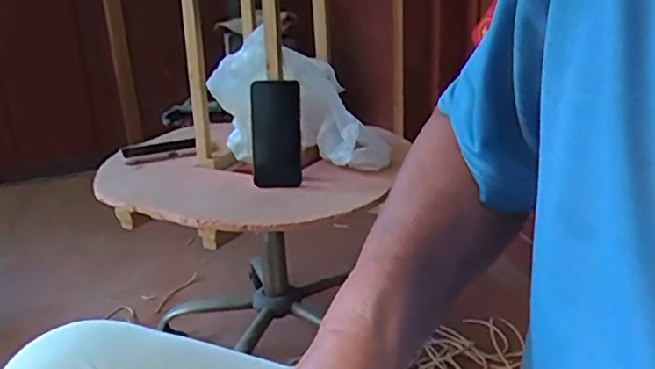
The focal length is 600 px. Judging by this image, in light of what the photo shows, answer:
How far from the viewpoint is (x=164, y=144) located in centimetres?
111.5

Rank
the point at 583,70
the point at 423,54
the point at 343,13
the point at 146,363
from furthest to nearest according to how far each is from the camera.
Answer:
the point at 343,13 > the point at 423,54 > the point at 146,363 > the point at 583,70

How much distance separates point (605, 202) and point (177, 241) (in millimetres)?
1427

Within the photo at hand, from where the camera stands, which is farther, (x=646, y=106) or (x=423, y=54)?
(x=423, y=54)

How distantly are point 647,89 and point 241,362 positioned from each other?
320 mm

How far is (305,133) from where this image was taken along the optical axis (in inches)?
38.88

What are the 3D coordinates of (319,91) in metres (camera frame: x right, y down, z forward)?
(-0.014, -0.153, 0.998)

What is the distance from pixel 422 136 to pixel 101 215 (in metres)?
1.138

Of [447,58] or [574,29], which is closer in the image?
[574,29]

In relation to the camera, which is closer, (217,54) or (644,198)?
(644,198)

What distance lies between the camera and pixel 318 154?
106.9cm

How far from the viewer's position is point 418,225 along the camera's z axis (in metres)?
0.351

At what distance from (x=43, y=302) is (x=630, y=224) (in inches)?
55.50

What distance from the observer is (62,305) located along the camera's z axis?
1404mm

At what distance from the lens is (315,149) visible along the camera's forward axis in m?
1.063

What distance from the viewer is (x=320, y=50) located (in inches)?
41.89

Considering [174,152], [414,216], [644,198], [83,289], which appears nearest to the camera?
[644,198]

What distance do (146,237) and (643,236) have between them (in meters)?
1.376

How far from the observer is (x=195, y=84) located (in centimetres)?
104.2

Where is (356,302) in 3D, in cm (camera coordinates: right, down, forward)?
(1.4, 5.8, 29.4)

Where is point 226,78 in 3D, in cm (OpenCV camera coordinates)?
(-17.0, -17.9, 102.1)

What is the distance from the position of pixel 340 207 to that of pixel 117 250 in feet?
2.530

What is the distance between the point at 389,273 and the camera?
1.003 feet
